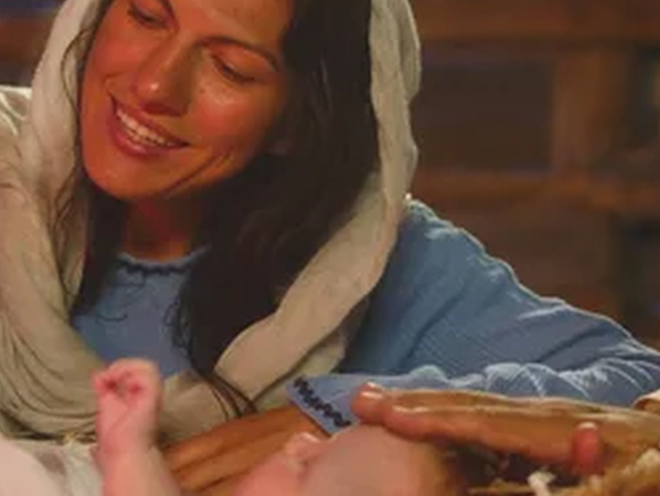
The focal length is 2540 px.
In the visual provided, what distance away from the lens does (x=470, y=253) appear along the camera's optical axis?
13.8 feet

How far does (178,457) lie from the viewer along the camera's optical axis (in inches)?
139

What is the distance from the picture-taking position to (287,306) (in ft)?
12.9

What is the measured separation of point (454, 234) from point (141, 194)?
0.62 meters

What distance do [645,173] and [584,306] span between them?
0.42 metres

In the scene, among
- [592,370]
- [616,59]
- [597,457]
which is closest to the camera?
[597,457]

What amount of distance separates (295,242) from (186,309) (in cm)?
20

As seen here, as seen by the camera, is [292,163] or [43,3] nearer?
[292,163]

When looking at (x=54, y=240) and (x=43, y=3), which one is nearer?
(x=54, y=240)

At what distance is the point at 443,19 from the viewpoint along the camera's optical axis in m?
7.20

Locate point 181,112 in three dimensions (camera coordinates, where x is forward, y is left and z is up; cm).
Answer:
(381, 22, 20)

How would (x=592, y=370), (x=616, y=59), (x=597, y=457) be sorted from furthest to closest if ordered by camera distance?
(x=616, y=59) > (x=592, y=370) > (x=597, y=457)

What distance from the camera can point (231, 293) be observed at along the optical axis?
158 inches

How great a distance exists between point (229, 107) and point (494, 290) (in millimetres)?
577

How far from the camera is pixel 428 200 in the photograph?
7.30m

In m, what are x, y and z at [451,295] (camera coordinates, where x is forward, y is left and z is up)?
(4.12, -0.20, -0.08)

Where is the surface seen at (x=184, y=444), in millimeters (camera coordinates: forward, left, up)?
(3572, 205, -276)

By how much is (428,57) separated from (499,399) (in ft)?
13.6

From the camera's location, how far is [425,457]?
10.3 ft

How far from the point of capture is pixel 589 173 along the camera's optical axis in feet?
23.4

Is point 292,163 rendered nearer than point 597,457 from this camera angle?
No

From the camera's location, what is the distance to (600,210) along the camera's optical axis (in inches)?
280

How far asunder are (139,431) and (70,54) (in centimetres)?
110
